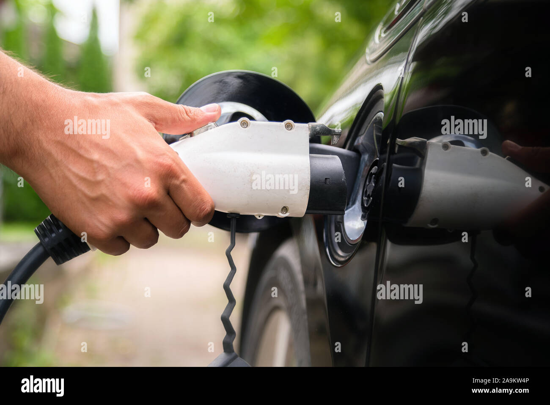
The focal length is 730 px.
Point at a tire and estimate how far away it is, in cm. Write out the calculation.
Pixel: (278, 313)
Edge pixels: (274, 365), (287, 240)
Size in the image = √((287 - 274)² + (365 - 240)²) = 126 px
True size ≈ 30.0 cm
Distance from the camera = focal length × true size / size in the image = 730 × 30.0 / 126 = 173.8 cm
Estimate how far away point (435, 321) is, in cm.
109.4
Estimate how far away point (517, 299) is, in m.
1.03
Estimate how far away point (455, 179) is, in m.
1.09
